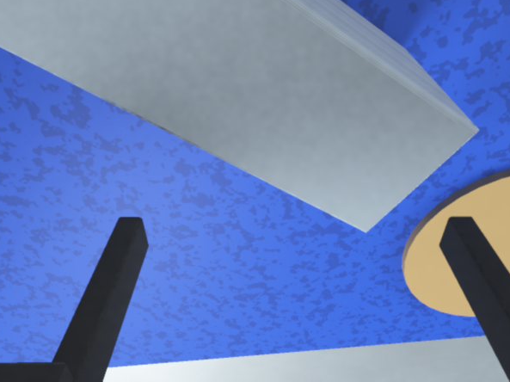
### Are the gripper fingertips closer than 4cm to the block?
No.

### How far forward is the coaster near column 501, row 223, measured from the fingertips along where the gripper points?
About 3.4cm.

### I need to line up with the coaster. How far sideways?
Right 9.4cm.

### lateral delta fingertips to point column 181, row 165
Left 4.3cm.

